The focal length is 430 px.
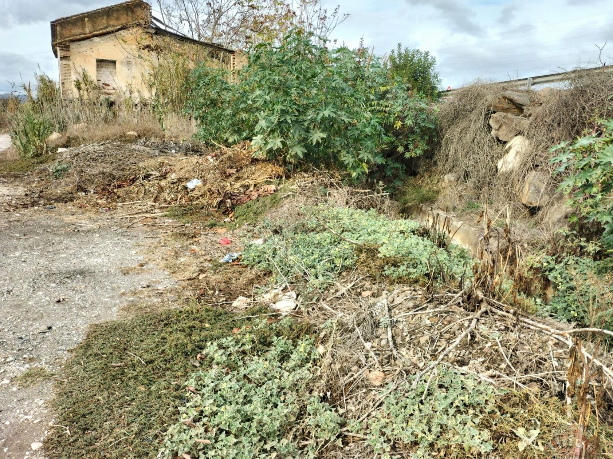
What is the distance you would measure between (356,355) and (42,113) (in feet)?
36.1

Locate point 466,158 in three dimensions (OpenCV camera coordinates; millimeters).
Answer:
(2689, -1200, 7105)

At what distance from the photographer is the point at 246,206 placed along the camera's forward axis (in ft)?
17.5

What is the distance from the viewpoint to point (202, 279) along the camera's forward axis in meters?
3.77

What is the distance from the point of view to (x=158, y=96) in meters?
10.3

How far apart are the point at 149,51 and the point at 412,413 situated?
1461cm

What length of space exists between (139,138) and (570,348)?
348 inches

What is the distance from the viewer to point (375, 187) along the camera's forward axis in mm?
5691

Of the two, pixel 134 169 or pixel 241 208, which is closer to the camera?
pixel 241 208

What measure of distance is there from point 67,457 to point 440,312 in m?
2.22

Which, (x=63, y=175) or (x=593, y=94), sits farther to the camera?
(x=63, y=175)

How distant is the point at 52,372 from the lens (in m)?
2.57

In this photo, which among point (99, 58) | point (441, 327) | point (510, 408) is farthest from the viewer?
point (99, 58)

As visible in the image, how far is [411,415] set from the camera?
2.13 metres

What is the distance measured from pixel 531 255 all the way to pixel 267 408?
3620 millimetres

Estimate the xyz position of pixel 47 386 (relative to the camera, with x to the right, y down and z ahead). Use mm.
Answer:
(-1469, 895, 2451)

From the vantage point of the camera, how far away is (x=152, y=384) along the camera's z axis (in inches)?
97.0

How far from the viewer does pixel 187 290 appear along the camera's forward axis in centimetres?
357

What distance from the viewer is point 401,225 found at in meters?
4.12

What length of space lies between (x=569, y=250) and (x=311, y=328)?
3.39 m

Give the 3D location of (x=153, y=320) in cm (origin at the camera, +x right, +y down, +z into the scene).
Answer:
(-109, 65, 306)

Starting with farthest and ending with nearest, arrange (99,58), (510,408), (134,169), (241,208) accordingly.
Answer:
1. (99,58)
2. (134,169)
3. (241,208)
4. (510,408)

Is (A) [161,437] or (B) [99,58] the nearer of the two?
(A) [161,437]
